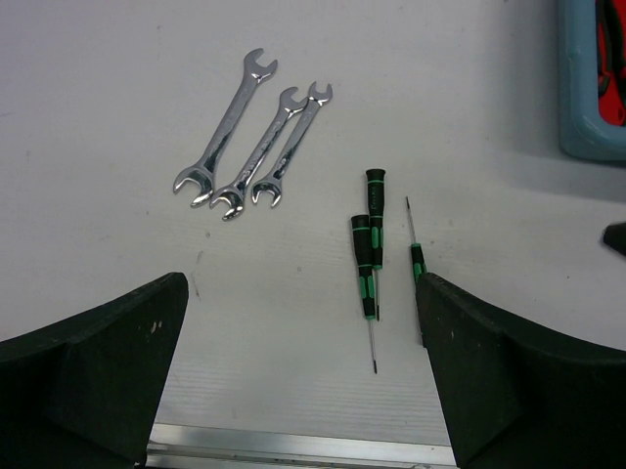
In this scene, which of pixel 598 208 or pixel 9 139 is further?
pixel 598 208

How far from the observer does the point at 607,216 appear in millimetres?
401

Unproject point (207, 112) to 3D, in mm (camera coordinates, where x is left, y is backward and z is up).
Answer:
(108, -383, 128)

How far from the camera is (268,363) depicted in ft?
1.123

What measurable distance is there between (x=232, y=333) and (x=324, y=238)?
4.81 inches

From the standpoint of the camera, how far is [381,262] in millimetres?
365

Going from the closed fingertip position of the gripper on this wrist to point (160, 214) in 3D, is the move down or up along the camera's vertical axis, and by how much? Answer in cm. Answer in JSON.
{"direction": "up", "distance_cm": 4.0}

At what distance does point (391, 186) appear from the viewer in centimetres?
38.6

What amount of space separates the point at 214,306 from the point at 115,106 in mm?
223

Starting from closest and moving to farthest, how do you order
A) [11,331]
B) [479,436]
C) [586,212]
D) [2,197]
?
[479,436], [11,331], [2,197], [586,212]

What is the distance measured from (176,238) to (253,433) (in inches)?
7.38

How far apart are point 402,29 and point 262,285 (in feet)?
1.052

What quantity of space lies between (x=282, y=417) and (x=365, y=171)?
24.5 cm

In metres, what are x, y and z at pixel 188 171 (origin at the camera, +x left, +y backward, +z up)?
(0.123, -0.368, 0.066)

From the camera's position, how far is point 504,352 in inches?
3.20

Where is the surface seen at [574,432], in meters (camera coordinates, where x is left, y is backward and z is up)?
(-0.043, -0.062, -0.032)

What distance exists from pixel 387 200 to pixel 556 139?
206 mm

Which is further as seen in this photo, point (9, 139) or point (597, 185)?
point (597, 185)

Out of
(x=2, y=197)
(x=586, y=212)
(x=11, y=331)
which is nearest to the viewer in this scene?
(x=11, y=331)

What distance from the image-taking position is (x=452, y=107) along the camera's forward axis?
0.409 m

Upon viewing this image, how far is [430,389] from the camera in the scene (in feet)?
1.149

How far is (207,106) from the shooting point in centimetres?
38.4

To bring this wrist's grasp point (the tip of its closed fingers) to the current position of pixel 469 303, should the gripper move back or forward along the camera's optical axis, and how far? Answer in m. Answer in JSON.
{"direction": "back", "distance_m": 0.043}

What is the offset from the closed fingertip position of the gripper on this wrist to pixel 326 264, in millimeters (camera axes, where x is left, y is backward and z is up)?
(-16, -215, -7)

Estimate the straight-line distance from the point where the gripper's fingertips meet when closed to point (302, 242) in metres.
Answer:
0.218

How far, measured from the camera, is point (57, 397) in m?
0.076

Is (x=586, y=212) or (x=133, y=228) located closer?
(x=133, y=228)
